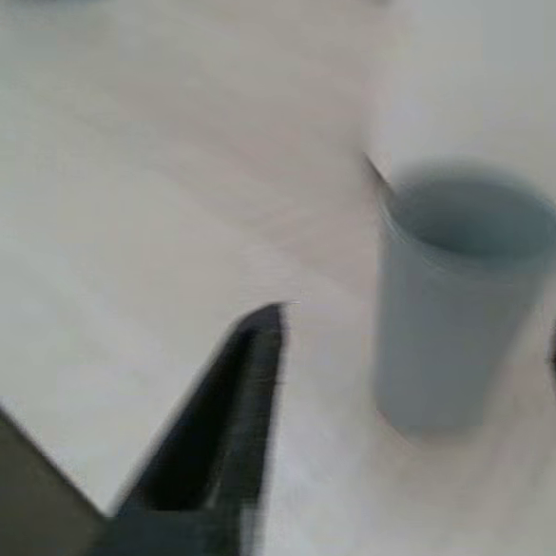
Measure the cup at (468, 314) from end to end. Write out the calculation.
True span ≈ 13.5 cm
Edge pixels: (459, 433), (480, 167)
Span in the image = √((480 - 459)² + (433 - 167)²) = 267 px
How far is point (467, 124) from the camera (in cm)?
40.5
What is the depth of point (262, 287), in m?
0.410
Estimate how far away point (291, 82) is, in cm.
66.0
